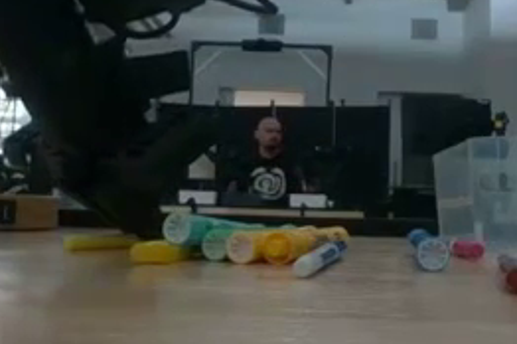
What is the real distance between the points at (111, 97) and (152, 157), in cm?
7.4
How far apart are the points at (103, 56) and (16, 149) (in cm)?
10.7
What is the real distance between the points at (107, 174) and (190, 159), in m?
0.047
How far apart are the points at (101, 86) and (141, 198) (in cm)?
8.6
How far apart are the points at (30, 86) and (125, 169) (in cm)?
7.7
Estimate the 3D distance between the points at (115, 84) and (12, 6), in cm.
7.8
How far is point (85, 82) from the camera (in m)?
0.389
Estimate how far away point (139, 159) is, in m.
0.351
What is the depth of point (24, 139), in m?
0.447
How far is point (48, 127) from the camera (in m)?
0.394
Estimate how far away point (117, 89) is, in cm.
41.4
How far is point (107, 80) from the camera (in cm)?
40.4
